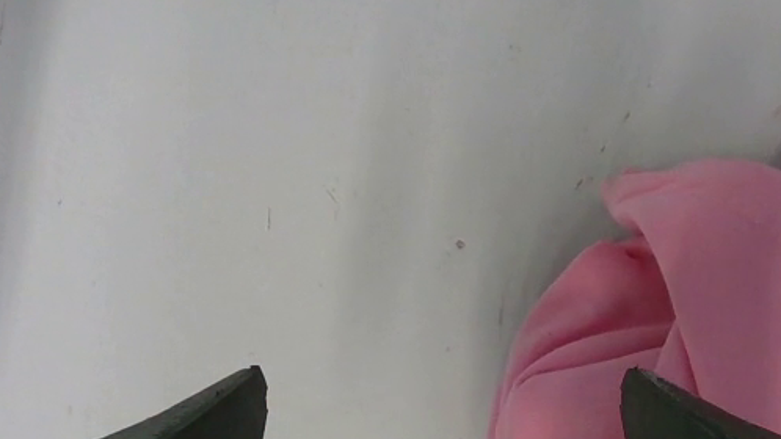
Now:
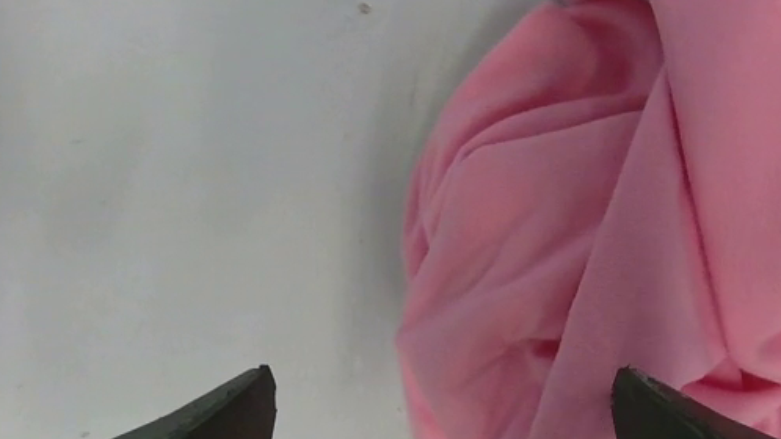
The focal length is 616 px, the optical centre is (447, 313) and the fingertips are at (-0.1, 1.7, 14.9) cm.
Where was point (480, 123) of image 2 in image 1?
[541, 349]
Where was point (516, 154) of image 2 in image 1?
[562, 385]
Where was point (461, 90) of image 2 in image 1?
[530, 316]
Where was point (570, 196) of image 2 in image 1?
[601, 430]
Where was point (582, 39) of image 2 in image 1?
[634, 271]
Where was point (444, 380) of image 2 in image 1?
out of view
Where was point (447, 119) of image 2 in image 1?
[518, 343]
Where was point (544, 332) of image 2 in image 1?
out of view
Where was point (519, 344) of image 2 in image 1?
out of view
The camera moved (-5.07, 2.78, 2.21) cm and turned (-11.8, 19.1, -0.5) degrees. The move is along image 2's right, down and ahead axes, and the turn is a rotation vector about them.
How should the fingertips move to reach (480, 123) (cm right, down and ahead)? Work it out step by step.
Same point in image 1: (541, 349)
Lens distortion: small
Without the rotation = (541, 349) rotated by (11.8, -19.1, 0.5) degrees = (333, 220)
Shift in x = 333 - 480 = -147 px
Pixels from centre = 333 - 447 = -114 px
Depth = (focal length * move right - pixels from centre * move ahead) / shift = (616 * (-5.07) - (-114) * 2.21) / (-147) = (-3123.12 - (-251.94)) / (-147) = -2871.18 / (-147) = 19.5 cm
Right of the camera = (x - centre x) * depth / focal length = (480 - 447) * 19.5 / 616 = 1.0 cm
Down from the camera = (y - centre y) * depth / focal length = (123 - 313) * 19.5 / 616 = -6.0 cm
Offset = (right, down, depth) - fingertips = (1.0, -6.0, 19.5) - (-0.1, 1.7, 14.9) = (1.1, -7.7, 4.6) cm
If I closed now, would that point be between the fingertips? no
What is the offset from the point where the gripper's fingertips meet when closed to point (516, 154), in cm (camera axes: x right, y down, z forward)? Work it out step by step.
Same point in image 1: (562, 385)
Lens distortion: small
Without the rotation = (562, 385) rotated by (11.8, -19.1, 0.5) degrees = (354, 257)
Shift in x = 354 - 516 = -162 px
Pixels from centre = 354 - 447 = -93 px
Depth = (focal length * move right - pixels from centre * move ahead) / shift = (616 * (-5.07) - (-93) * 2.21) / (-162) = (-3123.12 - (-205.53)) / (-162) = -2917.59 / (-162) = 18.0 cm
Right of the camera = (x - centre x) * depth / focal length = (516 - 447) * 18.0 / 616 = 2.0 cm
Down from the camera = (y - centre y) * depth / focal length = (154 - 313) * 18.0 / 616 = -4.6 cm
Offset = (right, down, depth) - fingertips = (2.0, -4.6, 18.0) - (-0.1, 1.7, 14.9) = (2.1, -6.3, 3.1) cm
If I closed now, would that point be between the fingertips? no
